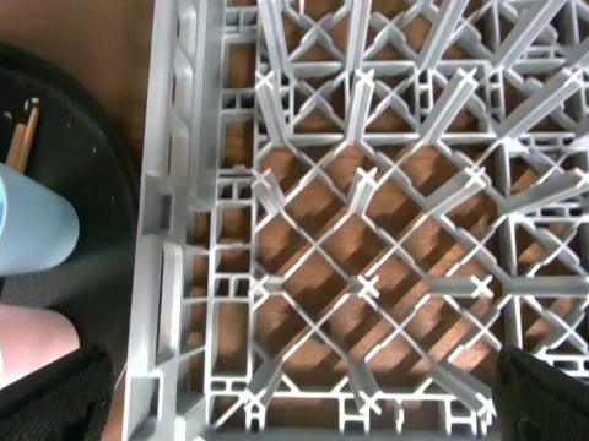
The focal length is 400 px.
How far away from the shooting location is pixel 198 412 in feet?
0.806

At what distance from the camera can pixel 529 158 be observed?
0.278 metres

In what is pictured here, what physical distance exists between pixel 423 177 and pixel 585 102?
0.128 m

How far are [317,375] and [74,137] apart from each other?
0.259 meters

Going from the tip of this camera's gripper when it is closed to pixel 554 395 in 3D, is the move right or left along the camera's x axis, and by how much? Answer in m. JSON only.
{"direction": "right", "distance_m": 0.046}

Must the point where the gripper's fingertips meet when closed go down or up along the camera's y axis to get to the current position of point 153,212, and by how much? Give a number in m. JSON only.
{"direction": "up", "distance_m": 0.039}

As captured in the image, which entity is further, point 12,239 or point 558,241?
point 558,241

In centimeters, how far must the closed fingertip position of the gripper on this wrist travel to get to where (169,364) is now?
13.9

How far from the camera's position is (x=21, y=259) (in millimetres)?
246

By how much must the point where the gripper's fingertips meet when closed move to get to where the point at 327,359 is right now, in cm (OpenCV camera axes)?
(2.1, 6.2, 18.0)

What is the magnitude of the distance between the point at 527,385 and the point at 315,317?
0.206 meters

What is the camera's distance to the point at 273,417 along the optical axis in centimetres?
27.1

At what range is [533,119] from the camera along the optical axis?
0.247 metres

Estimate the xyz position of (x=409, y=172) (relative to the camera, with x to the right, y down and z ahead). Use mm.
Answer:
(84, -36, 291)

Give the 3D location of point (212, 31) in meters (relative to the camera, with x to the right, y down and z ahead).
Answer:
(-0.059, -0.137, 0.287)

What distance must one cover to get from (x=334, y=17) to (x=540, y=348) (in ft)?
0.907

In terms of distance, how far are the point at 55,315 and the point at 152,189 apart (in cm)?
14.7

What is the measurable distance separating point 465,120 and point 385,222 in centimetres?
9.7

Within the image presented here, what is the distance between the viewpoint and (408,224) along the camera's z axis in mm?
285

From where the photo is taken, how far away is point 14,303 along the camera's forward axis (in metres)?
0.298

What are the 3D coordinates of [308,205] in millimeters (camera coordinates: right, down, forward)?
(10, -11, 294)

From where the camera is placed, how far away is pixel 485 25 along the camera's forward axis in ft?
0.993

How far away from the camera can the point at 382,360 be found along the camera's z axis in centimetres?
27.4

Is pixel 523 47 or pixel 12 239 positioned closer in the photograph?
pixel 12 239
